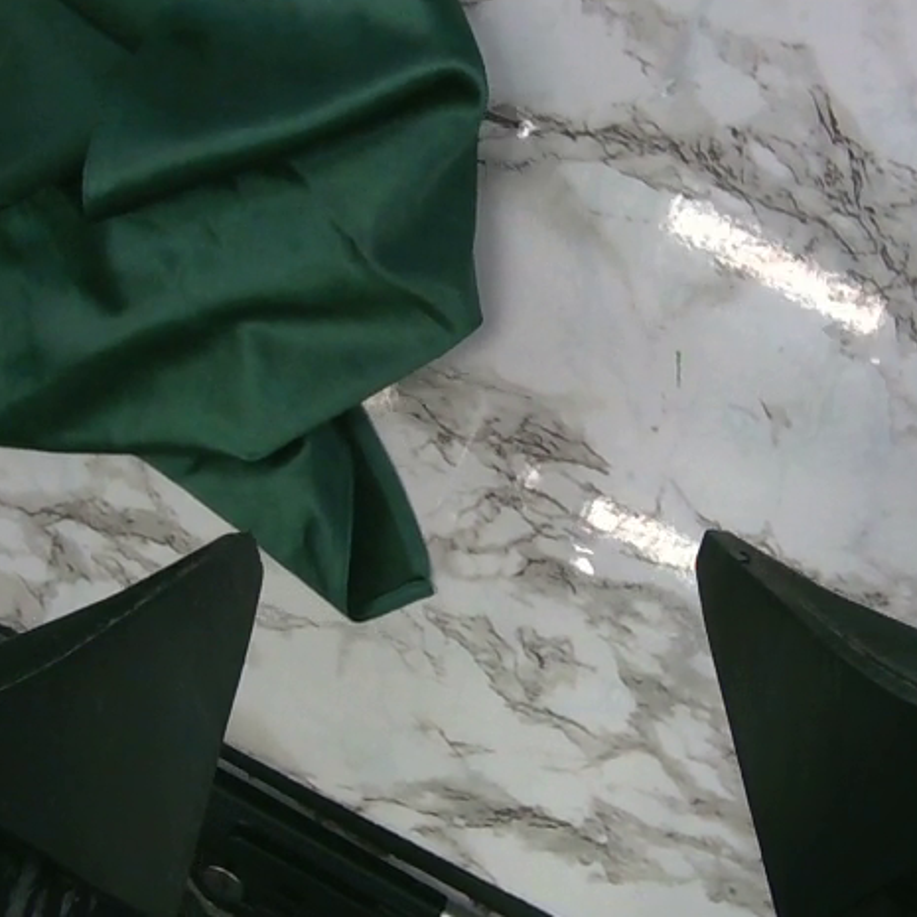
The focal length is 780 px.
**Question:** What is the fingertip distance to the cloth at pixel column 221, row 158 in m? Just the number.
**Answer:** 0.20

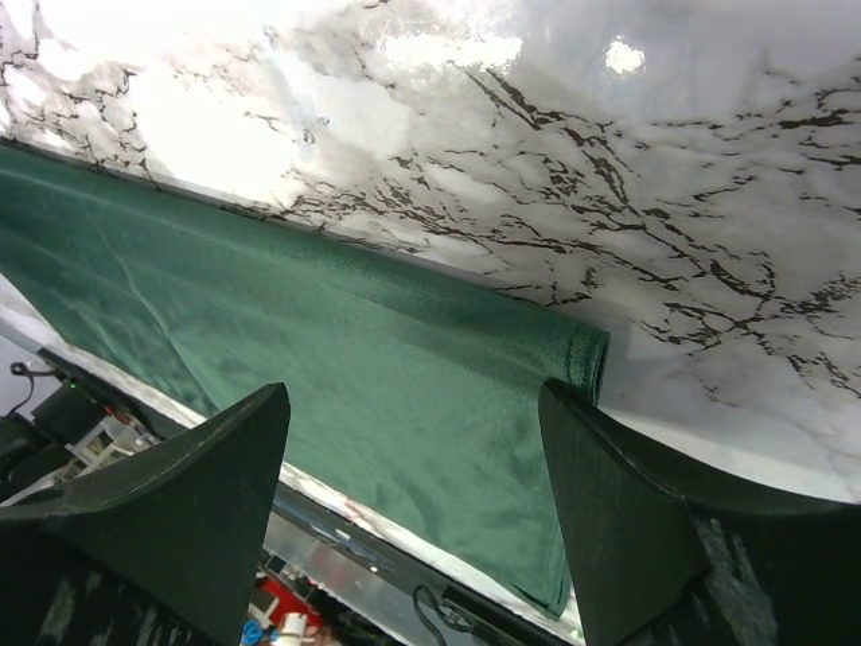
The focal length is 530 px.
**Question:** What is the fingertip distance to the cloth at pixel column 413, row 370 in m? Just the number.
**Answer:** 0.03

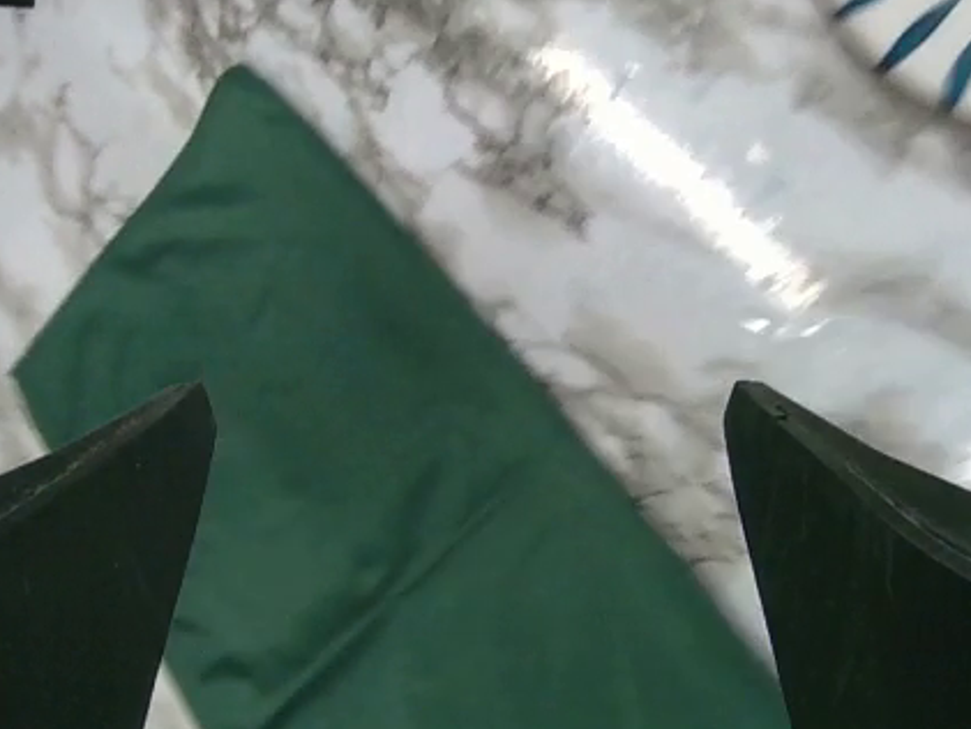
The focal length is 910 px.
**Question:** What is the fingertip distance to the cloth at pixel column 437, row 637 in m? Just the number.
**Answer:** 0.27

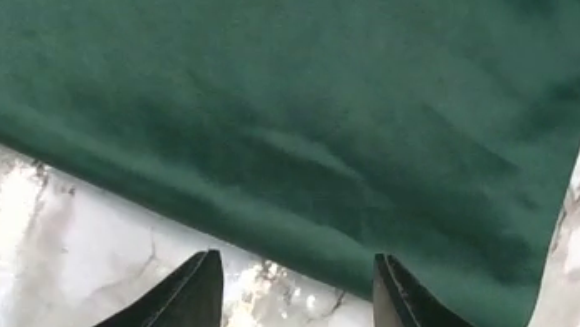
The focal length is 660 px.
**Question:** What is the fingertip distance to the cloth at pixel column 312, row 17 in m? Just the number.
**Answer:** 0.13

